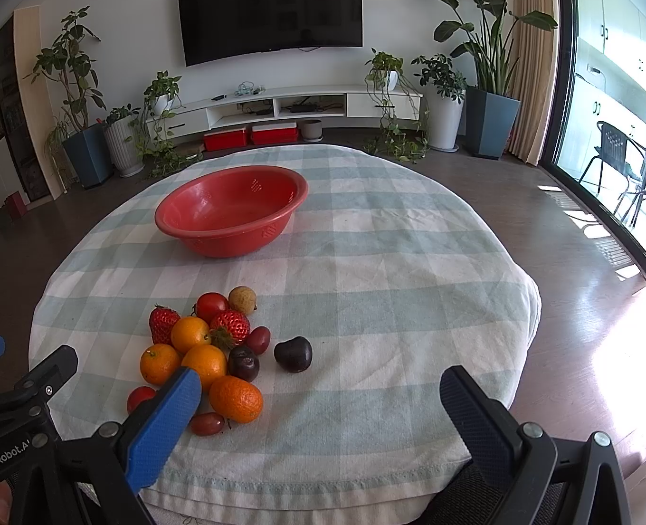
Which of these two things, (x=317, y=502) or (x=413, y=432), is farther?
(x=413, y=432)

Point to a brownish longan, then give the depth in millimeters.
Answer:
(242, 299), 258 millimeters

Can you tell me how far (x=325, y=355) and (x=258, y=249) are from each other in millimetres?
164

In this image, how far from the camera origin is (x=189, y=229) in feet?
1.191

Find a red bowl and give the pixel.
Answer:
[232, 210]

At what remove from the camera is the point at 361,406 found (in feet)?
0.647

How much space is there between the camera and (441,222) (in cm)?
38.5

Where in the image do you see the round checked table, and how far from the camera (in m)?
[390,298], 0.282 m

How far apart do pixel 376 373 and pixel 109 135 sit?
8.223ft

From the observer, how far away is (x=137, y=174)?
1965mm

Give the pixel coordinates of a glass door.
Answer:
(626, 121)

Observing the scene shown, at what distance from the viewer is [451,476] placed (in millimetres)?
141

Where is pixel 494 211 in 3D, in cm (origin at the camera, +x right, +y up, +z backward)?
(91.4, 28.8, -135.4)

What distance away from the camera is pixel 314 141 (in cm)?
207.1

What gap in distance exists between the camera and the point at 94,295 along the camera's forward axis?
292 mm

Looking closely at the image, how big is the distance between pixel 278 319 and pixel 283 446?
122 millimetres

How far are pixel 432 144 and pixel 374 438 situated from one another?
2194mm

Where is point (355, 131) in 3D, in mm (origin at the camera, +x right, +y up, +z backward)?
(263, 1078, -2221)

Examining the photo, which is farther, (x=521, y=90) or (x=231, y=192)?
(x=521, y=90)

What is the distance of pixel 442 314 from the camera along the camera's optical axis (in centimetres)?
26.3

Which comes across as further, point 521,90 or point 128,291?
point 521,90
